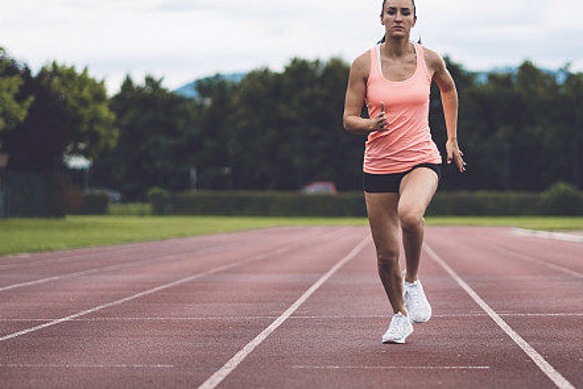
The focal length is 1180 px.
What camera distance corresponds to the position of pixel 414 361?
8072mm

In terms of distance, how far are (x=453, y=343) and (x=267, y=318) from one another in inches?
107

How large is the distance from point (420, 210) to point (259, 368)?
1510mm

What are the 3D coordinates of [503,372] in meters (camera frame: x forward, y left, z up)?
(7.58, -1.36, -1.15)

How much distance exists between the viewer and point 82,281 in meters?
17.2

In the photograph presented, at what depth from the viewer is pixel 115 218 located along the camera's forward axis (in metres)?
74.8

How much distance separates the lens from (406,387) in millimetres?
6974

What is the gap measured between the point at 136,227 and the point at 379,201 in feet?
140

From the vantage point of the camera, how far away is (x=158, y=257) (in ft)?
82.3

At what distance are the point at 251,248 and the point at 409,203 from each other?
2201 centimetres

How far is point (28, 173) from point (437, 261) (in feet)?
139

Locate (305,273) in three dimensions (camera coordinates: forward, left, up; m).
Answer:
(19.02, -0.22, -1.27)

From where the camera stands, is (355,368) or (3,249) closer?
(355,368)

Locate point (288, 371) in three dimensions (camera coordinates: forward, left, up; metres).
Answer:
(7.78, 0.02, -1.16)

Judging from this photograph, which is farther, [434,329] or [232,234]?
[232,234]

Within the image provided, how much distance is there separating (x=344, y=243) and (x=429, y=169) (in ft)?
82.9

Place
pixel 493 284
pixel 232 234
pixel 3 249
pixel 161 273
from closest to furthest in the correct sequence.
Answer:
1. pixel 493 284
2. pixel 161 273
3. pixel 3 249
4. pixel 232 234

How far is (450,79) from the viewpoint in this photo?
8873 mm

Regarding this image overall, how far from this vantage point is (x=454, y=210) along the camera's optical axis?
78.9 m

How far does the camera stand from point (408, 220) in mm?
7964

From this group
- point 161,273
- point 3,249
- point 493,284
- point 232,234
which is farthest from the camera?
point 232,234

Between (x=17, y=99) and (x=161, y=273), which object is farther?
(x=17, y=99)

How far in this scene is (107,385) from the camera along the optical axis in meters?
7.24
